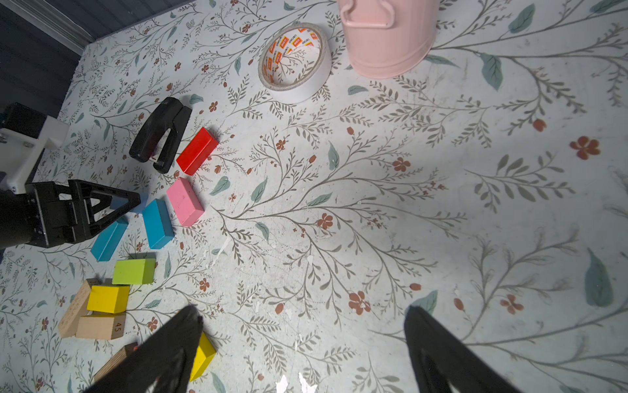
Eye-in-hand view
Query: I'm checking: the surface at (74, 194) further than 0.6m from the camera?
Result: no
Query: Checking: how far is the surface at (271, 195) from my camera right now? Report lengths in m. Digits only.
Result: 0.259
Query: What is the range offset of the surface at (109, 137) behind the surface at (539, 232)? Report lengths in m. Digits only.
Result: 0.258
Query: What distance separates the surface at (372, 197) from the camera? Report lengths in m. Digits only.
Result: 0.216
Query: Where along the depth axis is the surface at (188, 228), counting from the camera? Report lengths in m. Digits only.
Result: 0.295
